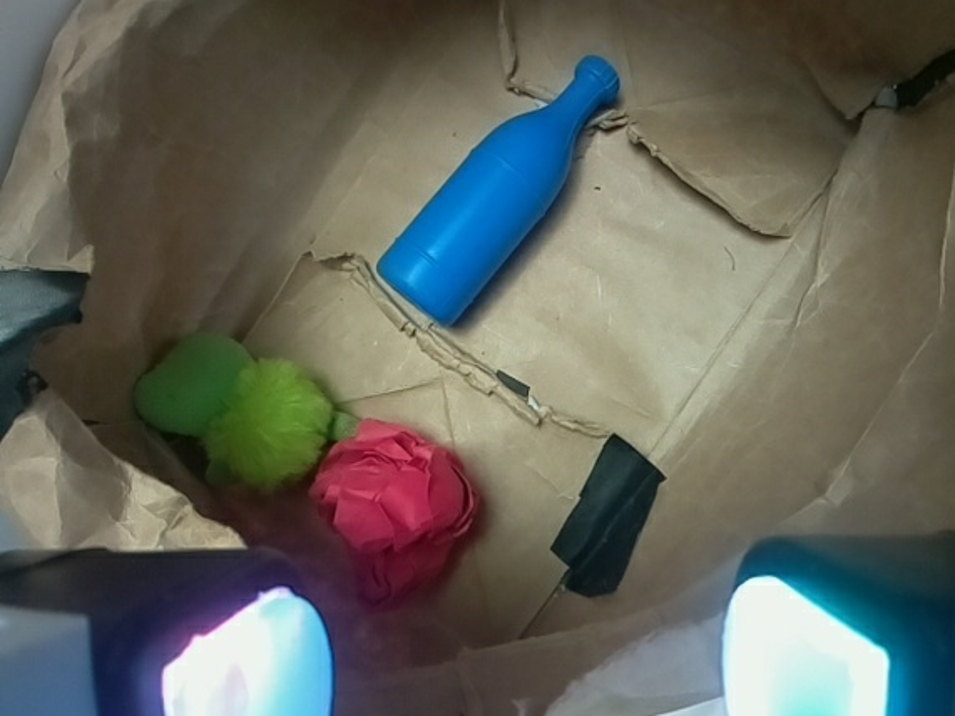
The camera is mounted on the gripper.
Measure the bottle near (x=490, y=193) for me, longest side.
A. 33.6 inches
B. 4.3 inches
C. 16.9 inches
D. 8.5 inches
B.
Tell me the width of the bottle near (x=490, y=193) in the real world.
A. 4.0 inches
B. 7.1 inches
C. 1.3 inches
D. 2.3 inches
C.
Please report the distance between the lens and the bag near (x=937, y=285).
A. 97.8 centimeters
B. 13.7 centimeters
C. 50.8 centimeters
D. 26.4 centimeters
B.
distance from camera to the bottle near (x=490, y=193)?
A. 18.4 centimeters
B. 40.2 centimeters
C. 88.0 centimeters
A.
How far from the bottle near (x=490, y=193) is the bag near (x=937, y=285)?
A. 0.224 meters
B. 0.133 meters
B.
